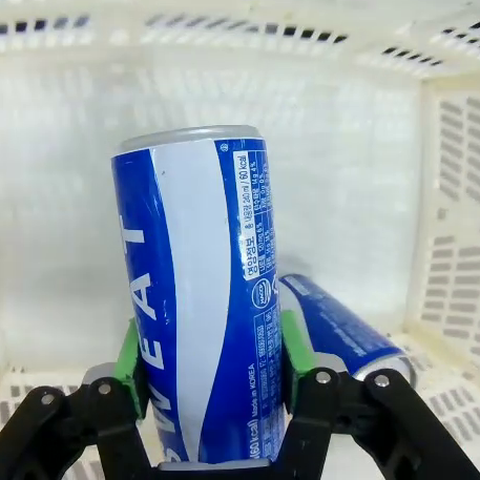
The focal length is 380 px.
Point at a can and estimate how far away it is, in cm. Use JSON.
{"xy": [192, 186], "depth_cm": 10.0}
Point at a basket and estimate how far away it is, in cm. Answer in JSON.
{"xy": [3, 86], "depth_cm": 22.6}
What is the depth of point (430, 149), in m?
0.276
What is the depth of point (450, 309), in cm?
26.0
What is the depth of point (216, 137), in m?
0.100
